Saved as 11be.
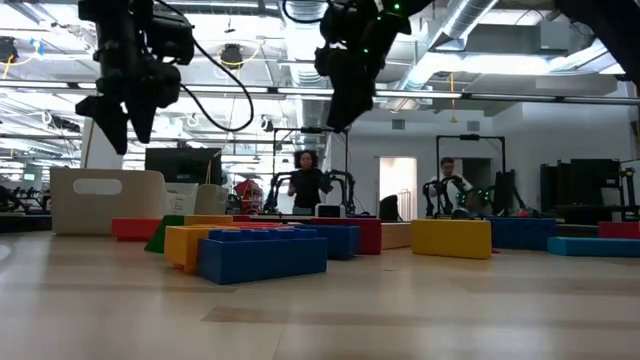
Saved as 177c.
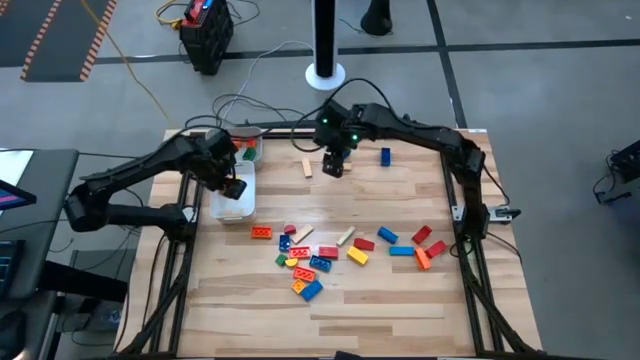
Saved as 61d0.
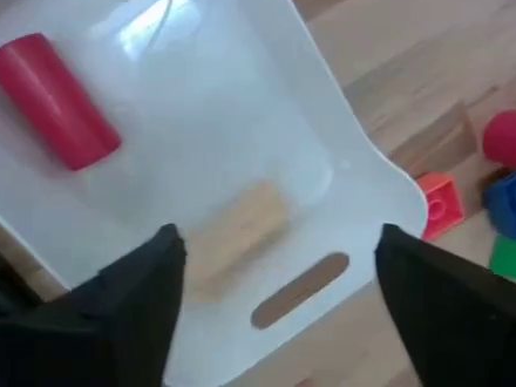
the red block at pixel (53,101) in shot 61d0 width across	27 millimetres
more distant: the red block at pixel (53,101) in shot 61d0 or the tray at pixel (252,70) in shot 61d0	the tray
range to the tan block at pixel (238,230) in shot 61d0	236 millimetres
